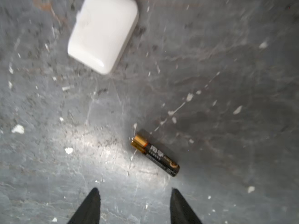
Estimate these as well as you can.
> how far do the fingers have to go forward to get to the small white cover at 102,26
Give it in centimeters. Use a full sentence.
The approach depth from the fingertips to the small white cover at 102,26 is about 6.1 centimeters.
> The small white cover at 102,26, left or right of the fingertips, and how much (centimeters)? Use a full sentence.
The lateral offset of the small white cover at 102,26 from the gripper fingertips is 2.2 centimeters left.
